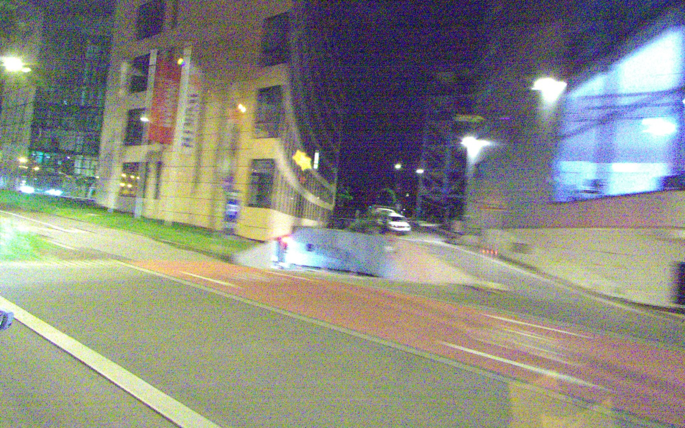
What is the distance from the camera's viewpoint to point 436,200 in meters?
45.8

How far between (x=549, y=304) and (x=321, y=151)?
4542 centimetres

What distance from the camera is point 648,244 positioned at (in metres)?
18.2

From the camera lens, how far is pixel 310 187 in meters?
44.2

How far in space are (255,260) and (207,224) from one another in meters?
6.11

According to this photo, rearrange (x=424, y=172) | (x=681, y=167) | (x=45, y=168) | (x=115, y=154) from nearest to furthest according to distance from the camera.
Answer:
(x=681, y=167) < (x=115, y=154) < (x=424, y=172) < (x=45, y=168)

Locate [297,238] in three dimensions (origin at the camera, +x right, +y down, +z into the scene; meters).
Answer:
(-4.23, 1.32, 31.56)

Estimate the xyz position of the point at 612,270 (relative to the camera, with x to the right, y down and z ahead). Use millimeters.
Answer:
(14407, 2441, 18886)

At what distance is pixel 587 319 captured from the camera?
7177 mm

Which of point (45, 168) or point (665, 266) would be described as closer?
point (665, 266)

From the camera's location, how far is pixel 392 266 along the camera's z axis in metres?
21.9

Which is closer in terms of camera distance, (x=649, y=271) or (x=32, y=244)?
(x=32, y=244)

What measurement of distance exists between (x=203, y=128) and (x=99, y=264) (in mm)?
14285

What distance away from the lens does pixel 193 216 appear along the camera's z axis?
19.6 metres

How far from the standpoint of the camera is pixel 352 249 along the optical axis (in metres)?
28.3

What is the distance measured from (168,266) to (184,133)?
387 inches

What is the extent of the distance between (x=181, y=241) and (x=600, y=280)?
20.9 m

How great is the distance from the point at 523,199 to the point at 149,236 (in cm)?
1760

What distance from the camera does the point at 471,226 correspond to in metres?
27.3

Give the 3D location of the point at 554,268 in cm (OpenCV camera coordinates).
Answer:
(1204, 247, 2008)

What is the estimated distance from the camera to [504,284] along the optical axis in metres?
11.4

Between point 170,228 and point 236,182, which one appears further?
point 236,182

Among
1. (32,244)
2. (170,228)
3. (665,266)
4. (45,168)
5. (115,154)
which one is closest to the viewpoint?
(32,244)
